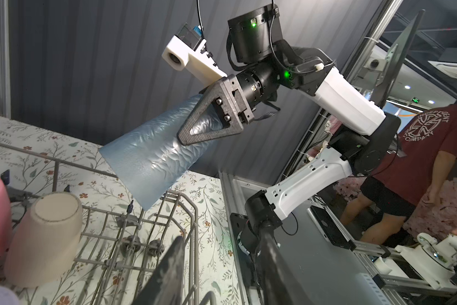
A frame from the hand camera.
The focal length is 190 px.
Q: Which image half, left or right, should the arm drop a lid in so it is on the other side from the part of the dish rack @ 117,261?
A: Right
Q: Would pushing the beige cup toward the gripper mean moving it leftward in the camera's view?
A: No
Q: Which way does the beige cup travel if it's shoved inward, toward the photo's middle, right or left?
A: Right
